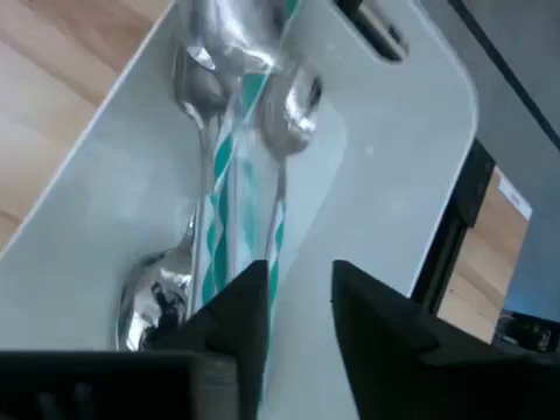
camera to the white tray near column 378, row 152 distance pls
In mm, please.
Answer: 202 mm
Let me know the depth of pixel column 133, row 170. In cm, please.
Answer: 17.9 cm
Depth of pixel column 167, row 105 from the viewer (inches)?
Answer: 7.3 in
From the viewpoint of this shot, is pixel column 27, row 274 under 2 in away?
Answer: No
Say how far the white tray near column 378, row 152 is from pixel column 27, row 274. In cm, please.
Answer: 17.6 cm
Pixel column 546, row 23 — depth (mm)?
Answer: 2089 mm
